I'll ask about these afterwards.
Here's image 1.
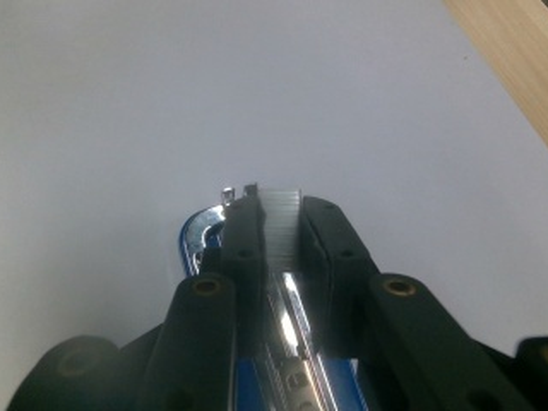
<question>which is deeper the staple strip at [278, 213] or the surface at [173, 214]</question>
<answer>the surface at [173, 214]</answer>
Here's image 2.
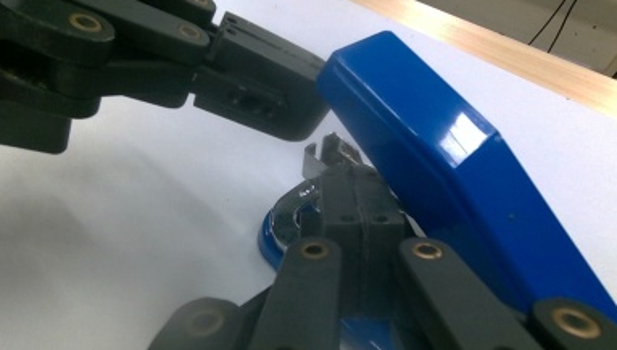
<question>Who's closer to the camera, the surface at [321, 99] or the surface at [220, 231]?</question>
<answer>Should be the surface at [321, 99].</answer>
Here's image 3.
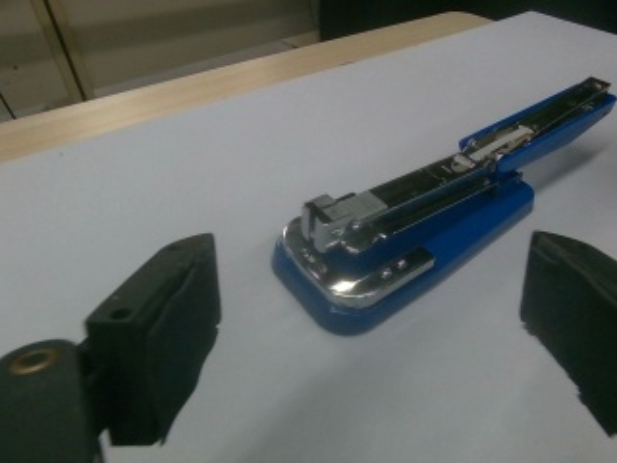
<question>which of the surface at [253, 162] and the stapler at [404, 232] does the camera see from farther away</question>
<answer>The surface at [253, 162], it's more distant.</answer>
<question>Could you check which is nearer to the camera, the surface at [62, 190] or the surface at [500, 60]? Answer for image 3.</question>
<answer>The surface at [62, 190], I think.</answer>
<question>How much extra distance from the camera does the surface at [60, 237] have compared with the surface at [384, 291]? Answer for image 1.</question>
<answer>I'd say 3.9 inches.</answer>
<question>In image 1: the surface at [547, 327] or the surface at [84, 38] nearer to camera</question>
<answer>The closer one is the surface at [547, 327].</answer>
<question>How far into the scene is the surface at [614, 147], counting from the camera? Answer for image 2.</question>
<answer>It's about 7.2 inches away.</answer>
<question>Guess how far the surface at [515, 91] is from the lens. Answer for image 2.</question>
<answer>Estimated at 8.5 inches.</answer>
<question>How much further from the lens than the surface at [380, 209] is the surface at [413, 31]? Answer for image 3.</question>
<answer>Roughly 12.3 inches farther from the camera.</answer>
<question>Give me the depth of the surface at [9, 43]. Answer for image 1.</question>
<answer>Maybe 8.1 inches.</answer>
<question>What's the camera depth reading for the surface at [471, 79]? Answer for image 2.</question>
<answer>The surface at [471, 79] sits about 8.7 inches away.</answer>
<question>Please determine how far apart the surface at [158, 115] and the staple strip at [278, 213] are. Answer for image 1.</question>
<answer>It comes to 5.0 inches.</answer>
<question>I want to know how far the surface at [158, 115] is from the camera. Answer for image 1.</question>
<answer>Close to 7.8 inches.</answer>
